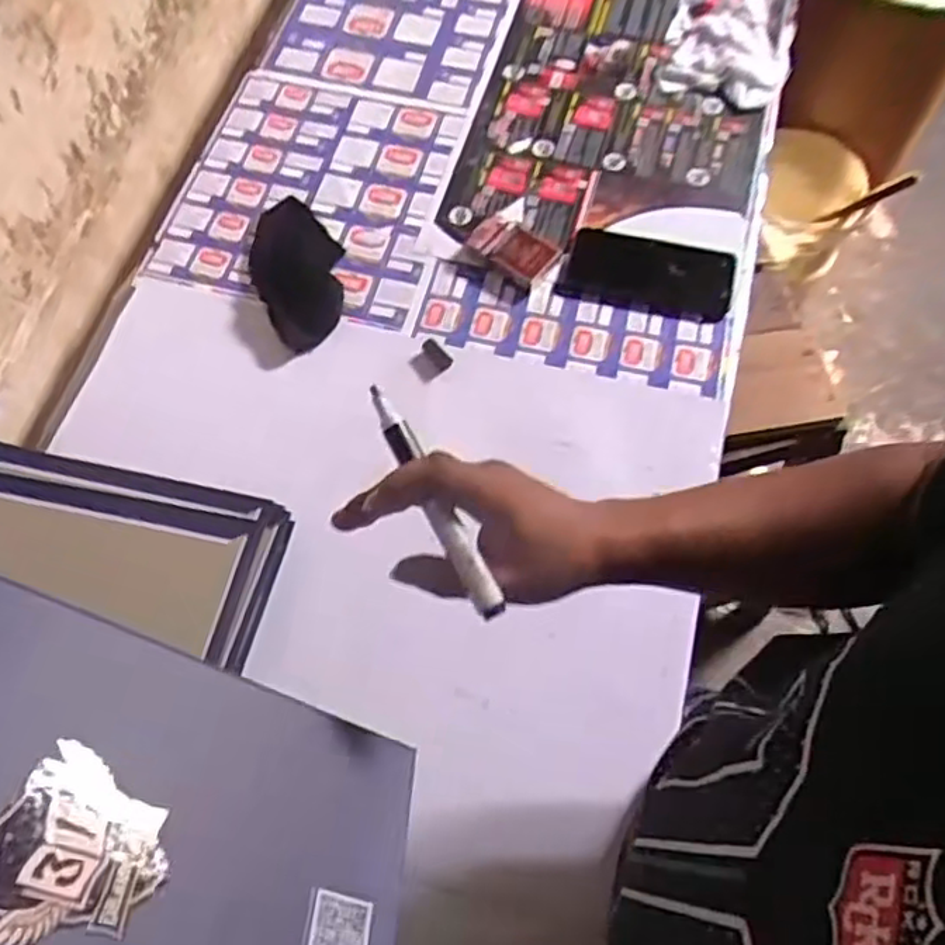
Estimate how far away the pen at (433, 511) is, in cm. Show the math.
Edge pixels: (373, 385), (496, 616)
Physical size across the view ≈ 13.8 cm
Size in the image = √((496 − 373)² + (616 − 385)²) = 262 px
Focal length ≈ 820 px
Distance = focal length × physical size / size in the image = 820 × 13.8 / 262 = 43.2 cm
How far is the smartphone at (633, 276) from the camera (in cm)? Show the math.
Edge pixels: (565, 259), (732, 292)
Physical size across the view ≈ 17.1 cm
Size in the image = √((732 − 565)² + (292 − 259)²) = 170 px
Distance = focal length × physical size / size in the image = 820 × 17.1 / 170 = 82.5 cm
